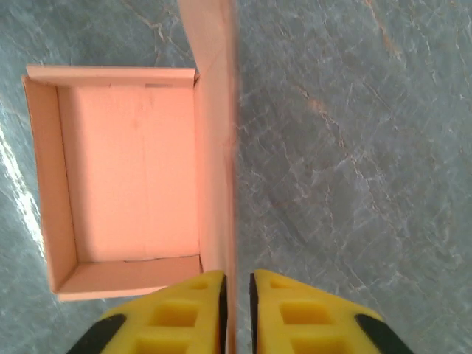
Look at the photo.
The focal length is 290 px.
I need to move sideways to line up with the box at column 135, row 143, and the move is 8.2 cm left.
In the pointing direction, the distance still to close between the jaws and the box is 14.5 cm.
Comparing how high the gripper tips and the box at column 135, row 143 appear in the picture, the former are lower.
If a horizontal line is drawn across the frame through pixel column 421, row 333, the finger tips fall above it.
